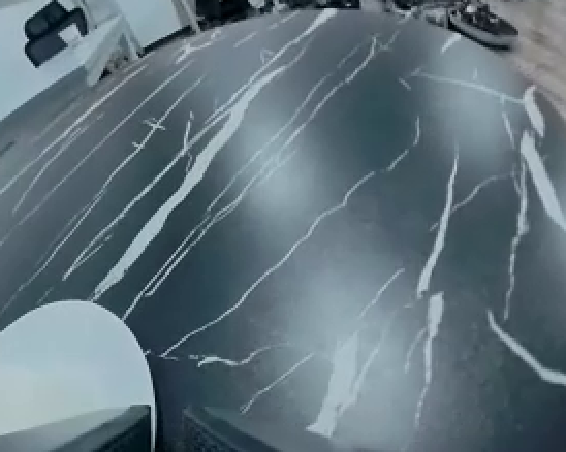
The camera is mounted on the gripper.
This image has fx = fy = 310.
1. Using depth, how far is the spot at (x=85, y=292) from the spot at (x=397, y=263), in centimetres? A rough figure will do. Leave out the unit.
17
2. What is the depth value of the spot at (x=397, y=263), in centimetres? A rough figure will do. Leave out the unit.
14
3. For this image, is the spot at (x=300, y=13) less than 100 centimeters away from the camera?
Yes.
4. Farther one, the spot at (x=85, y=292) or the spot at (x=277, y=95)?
spot at (x=277, y=95)
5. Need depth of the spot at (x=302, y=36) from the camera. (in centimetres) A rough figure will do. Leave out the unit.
36
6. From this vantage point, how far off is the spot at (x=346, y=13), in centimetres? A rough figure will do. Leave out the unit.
39
